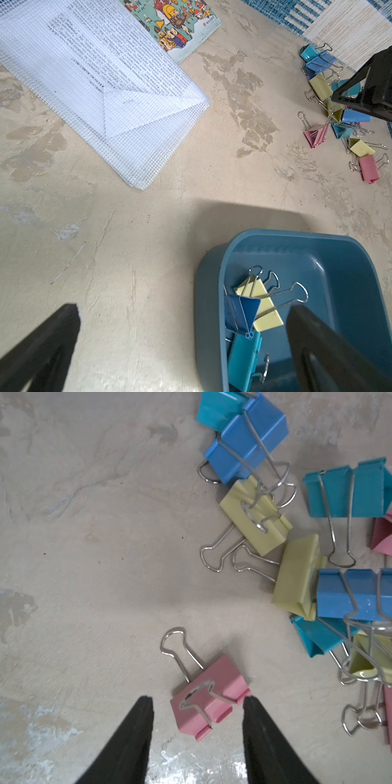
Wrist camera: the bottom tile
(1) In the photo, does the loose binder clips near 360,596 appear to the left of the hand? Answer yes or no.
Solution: no
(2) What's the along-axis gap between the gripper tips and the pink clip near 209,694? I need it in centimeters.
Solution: 4.1 centimeters
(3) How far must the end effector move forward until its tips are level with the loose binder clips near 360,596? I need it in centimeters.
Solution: 6.0 centimeters
